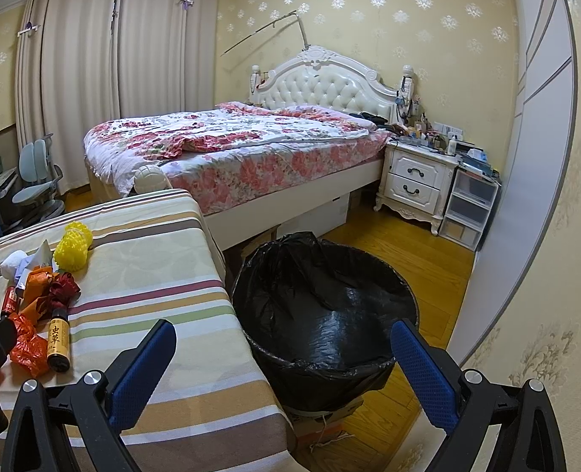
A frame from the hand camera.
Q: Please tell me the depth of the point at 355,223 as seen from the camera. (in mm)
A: Maybe 1761 mm.
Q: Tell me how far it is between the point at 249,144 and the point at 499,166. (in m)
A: Roughly 1.874 m.
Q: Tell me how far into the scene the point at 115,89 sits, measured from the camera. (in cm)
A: 201.1 cm from the camera.
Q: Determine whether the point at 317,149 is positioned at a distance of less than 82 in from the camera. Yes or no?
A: Yes
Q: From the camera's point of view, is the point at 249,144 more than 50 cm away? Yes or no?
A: Yes
